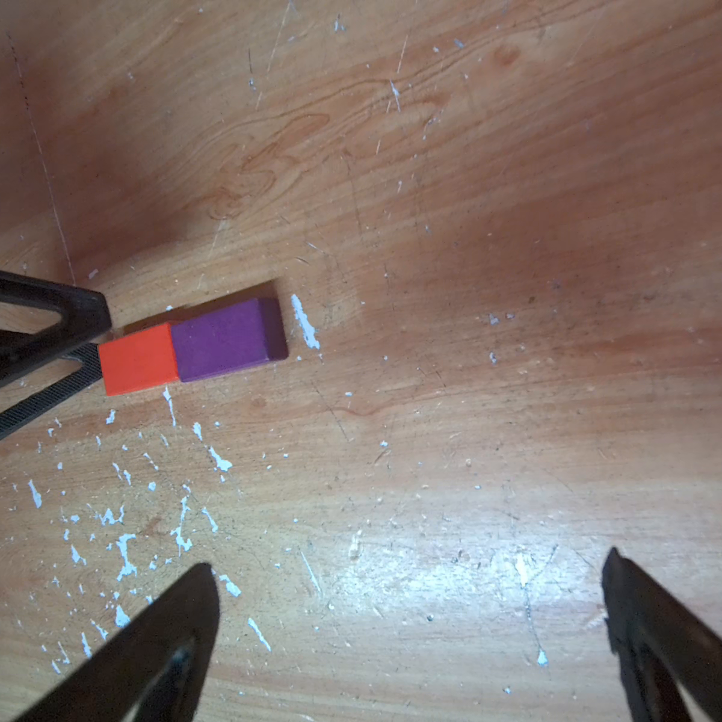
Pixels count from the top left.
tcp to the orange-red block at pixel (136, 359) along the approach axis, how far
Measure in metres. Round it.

about 0.13 metres

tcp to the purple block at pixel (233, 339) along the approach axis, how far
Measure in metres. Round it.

about 0.12 metres

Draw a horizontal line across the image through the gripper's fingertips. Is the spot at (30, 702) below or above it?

below

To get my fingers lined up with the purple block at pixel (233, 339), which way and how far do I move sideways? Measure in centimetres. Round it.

left 9 centimetres

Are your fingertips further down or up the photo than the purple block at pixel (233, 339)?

down

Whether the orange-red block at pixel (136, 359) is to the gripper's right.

no

